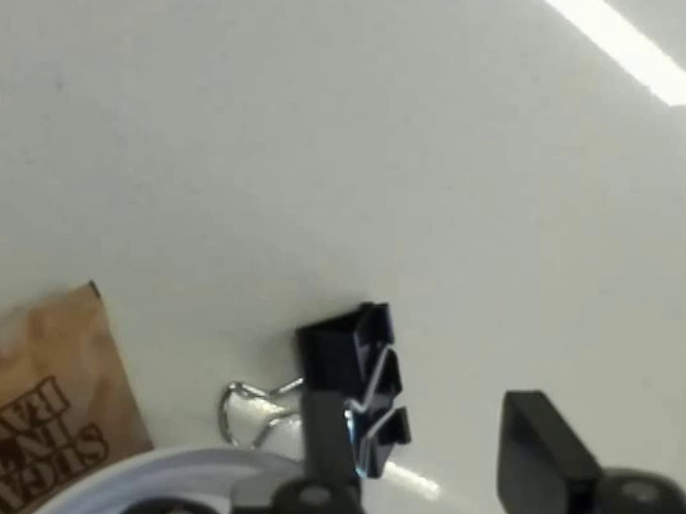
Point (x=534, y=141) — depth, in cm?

Roughly 21.7 centimetres

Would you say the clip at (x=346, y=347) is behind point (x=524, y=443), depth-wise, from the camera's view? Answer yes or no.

Yes

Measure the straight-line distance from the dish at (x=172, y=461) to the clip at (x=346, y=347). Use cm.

Roughly 4.4 centimetres

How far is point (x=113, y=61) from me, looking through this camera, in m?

Roughly 0.170 metres

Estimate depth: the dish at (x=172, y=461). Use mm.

Roughly 169 millimetres

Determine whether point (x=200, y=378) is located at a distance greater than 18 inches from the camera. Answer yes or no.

No

